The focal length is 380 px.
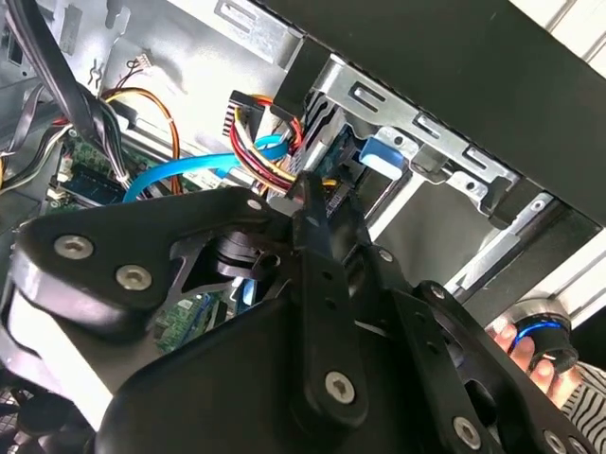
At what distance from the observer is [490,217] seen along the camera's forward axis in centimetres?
14.4

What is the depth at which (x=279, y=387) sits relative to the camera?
2.60 inches

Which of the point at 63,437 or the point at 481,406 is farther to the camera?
the point at 63,437

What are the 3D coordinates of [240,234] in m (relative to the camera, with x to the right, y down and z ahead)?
(-0.017, 0.002, 0.104)

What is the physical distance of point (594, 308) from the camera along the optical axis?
395mm

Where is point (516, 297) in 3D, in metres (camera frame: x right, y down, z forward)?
(0.091, 0.031, 0.157)

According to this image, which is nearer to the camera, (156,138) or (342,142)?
(342,142)

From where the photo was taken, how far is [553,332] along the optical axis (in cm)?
36.6

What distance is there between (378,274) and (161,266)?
6.4 centimetres

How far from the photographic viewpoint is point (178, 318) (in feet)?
1.275

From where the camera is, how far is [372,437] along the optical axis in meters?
0.065

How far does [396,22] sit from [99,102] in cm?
17.3

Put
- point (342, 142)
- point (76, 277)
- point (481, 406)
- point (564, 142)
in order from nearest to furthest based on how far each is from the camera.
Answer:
point (76, 277)
point (481, 406)
point (564, 142)
point (342, 142)

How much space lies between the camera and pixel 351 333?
0.251 ft

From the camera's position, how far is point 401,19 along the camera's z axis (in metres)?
0.105

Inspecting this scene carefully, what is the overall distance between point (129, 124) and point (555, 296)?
438mm

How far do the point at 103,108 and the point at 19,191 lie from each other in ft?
0.563

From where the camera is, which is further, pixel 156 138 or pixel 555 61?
pixel 156 138

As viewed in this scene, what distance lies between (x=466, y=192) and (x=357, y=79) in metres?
0.067

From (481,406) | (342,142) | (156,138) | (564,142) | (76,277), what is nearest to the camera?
(76,277)

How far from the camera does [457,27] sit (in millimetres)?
106

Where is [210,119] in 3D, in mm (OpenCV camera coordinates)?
(-71, -83, 295)

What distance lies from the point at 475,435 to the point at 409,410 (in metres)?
0.012
